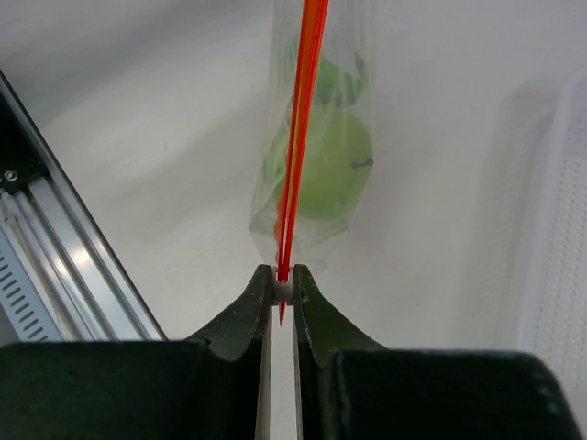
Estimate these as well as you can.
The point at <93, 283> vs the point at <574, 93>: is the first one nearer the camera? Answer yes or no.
no
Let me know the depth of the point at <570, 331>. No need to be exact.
approximately 381 mm
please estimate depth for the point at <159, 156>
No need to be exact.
approximately 446 mm
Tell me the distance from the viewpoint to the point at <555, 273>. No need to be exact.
approximately 396 mm
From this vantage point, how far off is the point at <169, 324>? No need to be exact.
approximately 397 mm
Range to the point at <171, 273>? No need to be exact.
approximately 411 mm
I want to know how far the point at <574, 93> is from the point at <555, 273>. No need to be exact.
approximately 191 mm
